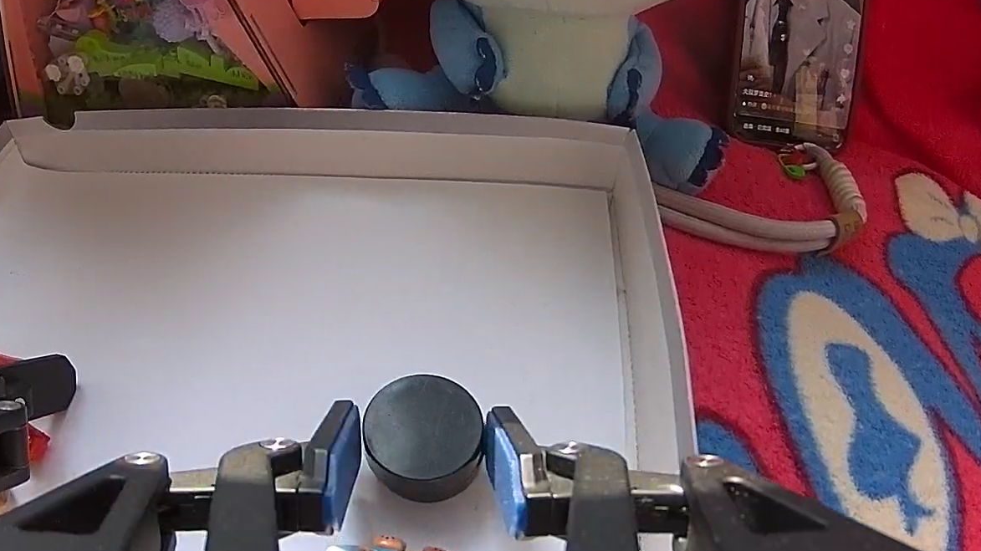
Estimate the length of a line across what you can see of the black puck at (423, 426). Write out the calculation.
Real size ≈ 3.6 cm
Endpoints: (423, 374), (423, 502)
Apparent size = 502 - 374 = 128 px
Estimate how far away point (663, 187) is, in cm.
24.4
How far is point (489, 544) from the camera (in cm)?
16.2
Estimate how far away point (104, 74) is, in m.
0.261
